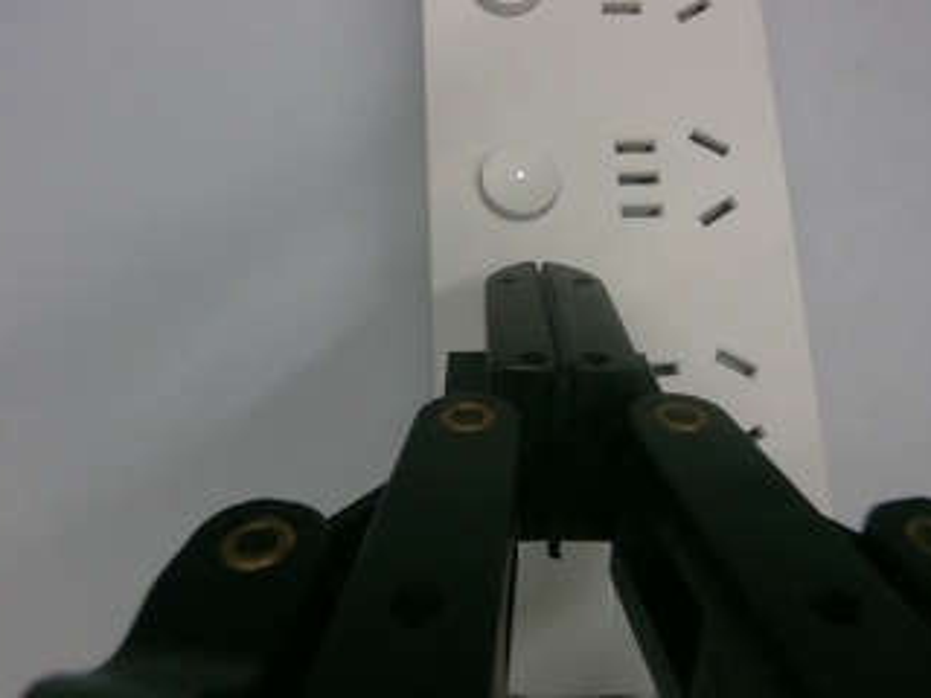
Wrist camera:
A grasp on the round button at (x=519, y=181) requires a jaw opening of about 1.5 cm.
